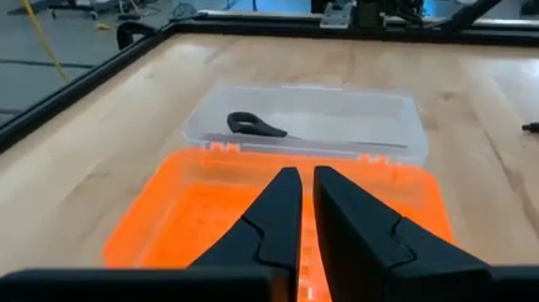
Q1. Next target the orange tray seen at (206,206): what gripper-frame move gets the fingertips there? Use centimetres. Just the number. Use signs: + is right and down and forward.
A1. -5.9, 13.0, 18.0

